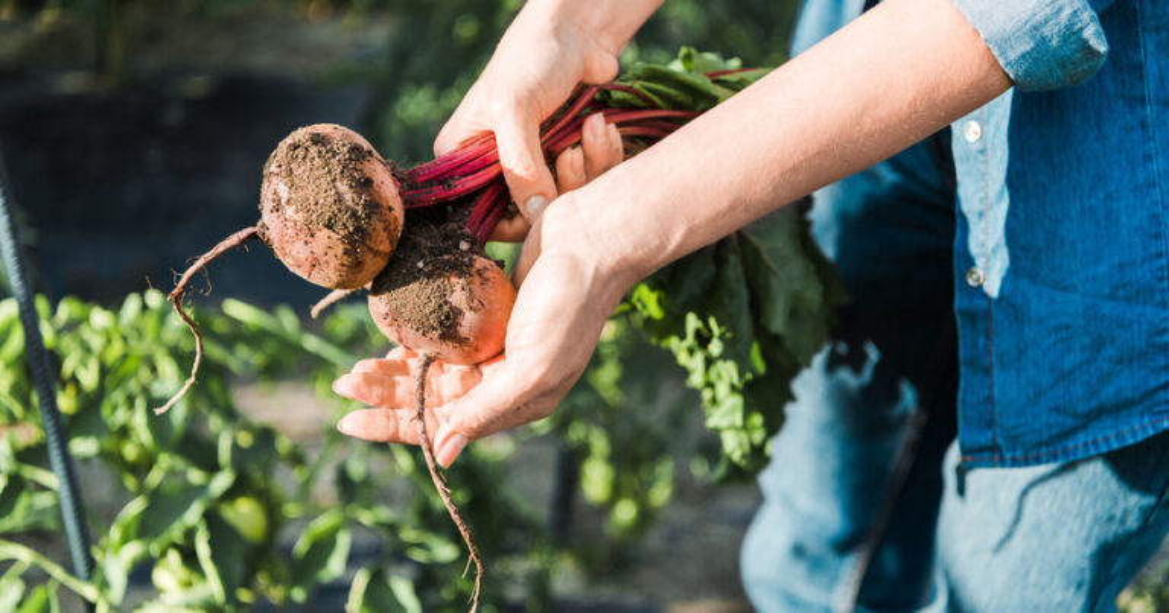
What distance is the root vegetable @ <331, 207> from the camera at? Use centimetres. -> 63.0 cm.
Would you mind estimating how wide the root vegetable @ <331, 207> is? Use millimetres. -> Best guess: 80 mm.
